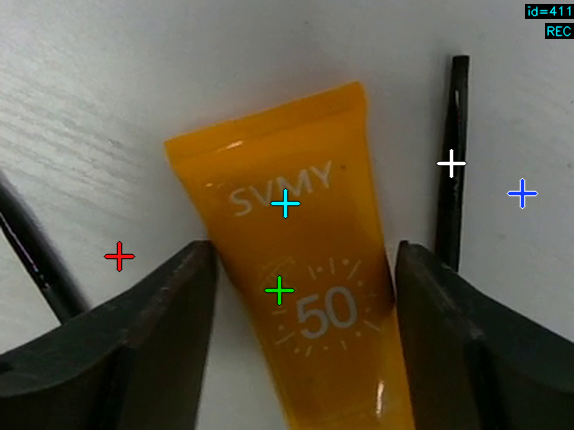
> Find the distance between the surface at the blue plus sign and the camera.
0.154 m
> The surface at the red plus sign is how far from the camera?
0.151 m
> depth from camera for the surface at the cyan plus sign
0.132 m
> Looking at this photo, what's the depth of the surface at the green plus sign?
0.138 m
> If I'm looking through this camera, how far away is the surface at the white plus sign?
0.148 m
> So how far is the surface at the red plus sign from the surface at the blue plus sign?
0.100 m
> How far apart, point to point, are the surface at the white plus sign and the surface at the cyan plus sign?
0.044 m
